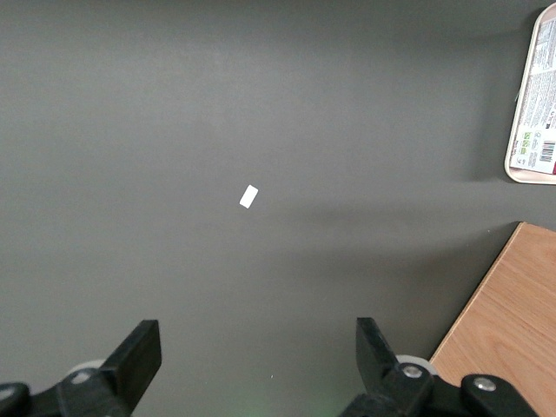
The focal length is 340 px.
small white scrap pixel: (249, 196)
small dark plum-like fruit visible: no
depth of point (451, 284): 610 mm
